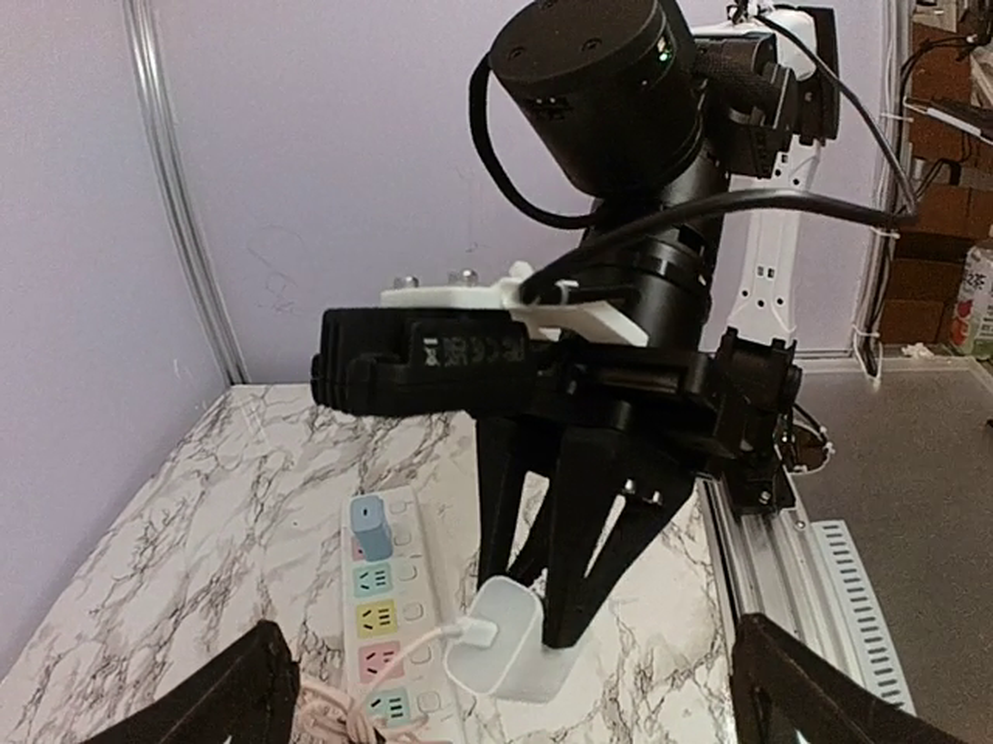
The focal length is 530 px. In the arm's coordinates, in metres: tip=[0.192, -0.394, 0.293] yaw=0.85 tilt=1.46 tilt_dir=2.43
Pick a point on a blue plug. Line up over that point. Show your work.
Blue plug: pixel (370, 526)
Going straight down, the gripper lands: below the image
Error right in the image ≈ -0.138 m
Error up in the image ≈ 0.246 m
Image right, in the arm's axes = (cos(yaw), sin(yaw)) = (cos(0.85), sin(0.85)) = (0.660, 0.751)
Image up, in the arm's axes = (-sin(yaw), cos(yaw)) = (-0.751, 0.660)
Move = error right × image right + error up × image up = -0.138 × (0.660, 0.751) + 0.246 × (-0.751, 0.660) = (-0.276, 0.059) m
Goal = tip + move = (0.192, -0.394) + (-0.276, 0.059) = (-0.084, -0.335) m
Length of the move = √((-0.276)² + 0.059²) = 0.282 m
Lined up before moving (within 0.02 m)? 0.282 ≥ 0.02, so no
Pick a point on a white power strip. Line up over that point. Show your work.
White power strip: pixel (388, 595)
Going straight down, the gripper lands: below the image
Error right in the image ≈ -0.125 m
Error up in the image ≈ 0.204 m
Image right, in the arm's axes = (cos(yaw), sin(yaw)) = (cos(0.85), sin(0.85)) = (0.660, 0.751)
Image up, in the arm's axes = (-sin(yaw), cos(yaw)) = (-0.751, 0.660)
Move = error right × image right + error up × image up = -0.125 × (0.660, 0.751) + 0.204 × (-0.751, 0.660) = (-0.236, 0.041) m
Goal = tip + move = (0.192, -0.394) + (-0.236, 0.041) = (-0.044, -0.353) m
Length of the move = √((-0.236)² + 0.041²) = 0.240 m
Lined up before moving (within 0.02 m)? 0.240 ≥ 0.02, so no
